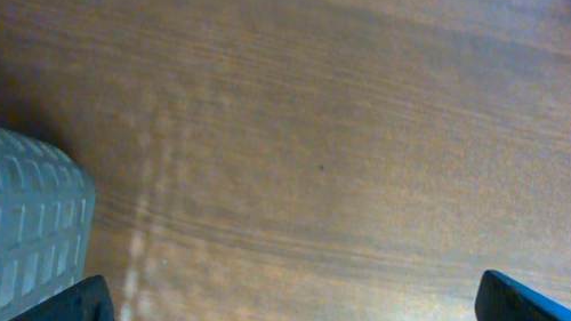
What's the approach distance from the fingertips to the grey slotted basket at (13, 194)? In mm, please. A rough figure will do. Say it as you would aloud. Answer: One hundred twenty-two millimetres
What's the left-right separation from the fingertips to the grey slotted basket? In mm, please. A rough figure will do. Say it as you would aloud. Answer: One hundred seventy-three millimetres to the left
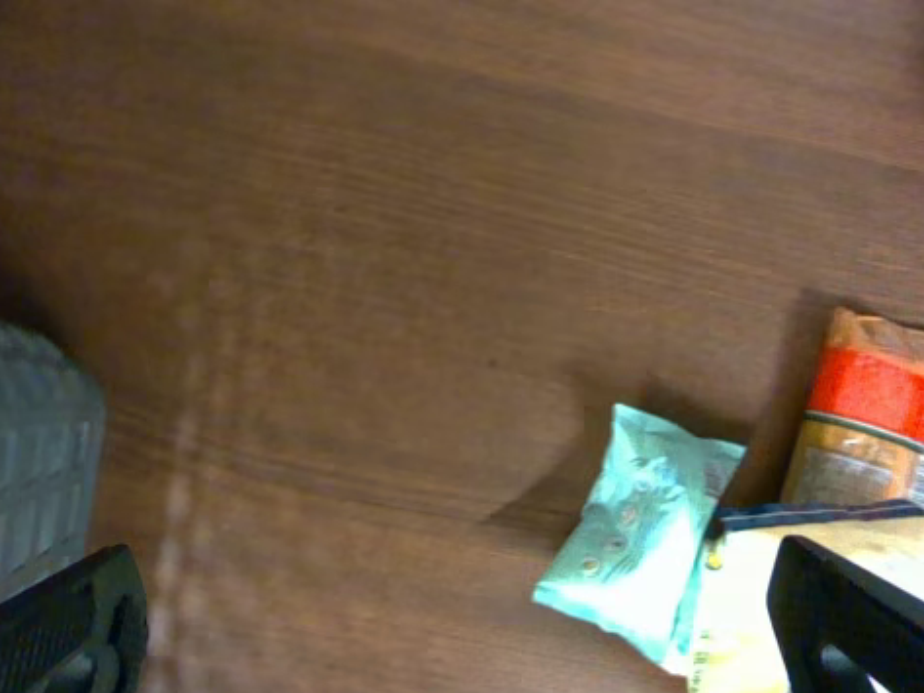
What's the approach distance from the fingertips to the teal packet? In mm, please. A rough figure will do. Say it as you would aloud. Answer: One hundred seventy-nine millimetres
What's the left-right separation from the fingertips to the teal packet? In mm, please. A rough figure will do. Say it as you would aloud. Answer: Eighty-six millimetres to the right
